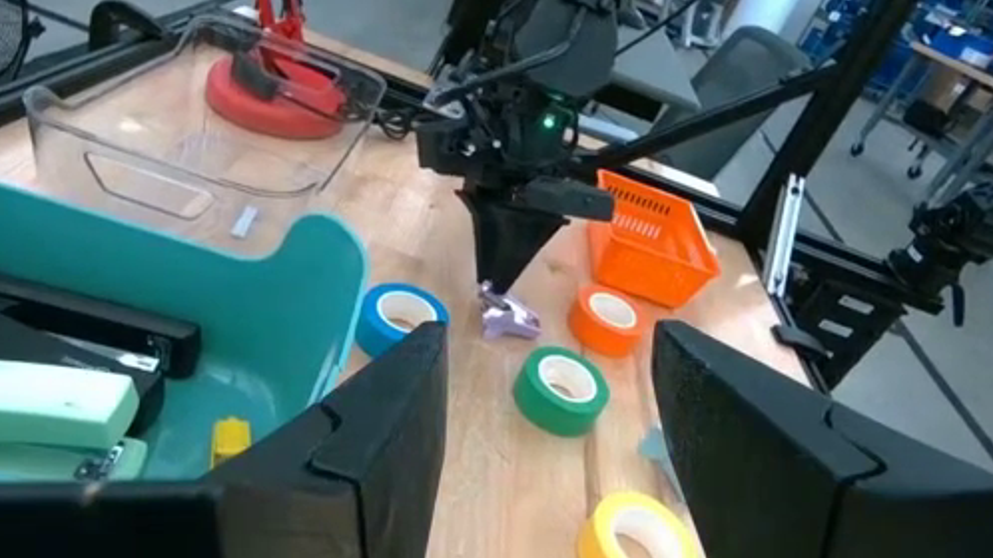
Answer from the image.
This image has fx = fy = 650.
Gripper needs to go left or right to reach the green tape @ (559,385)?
Right

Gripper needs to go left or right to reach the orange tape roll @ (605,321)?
Right

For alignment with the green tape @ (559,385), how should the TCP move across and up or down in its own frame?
Right by 1.5 in, then down by 7.6 in

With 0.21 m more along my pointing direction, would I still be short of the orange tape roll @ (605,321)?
Yep

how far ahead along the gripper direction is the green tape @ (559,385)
11.0 in

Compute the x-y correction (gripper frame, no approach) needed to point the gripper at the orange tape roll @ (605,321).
Right by 3.3 in, then down by 7.6 in

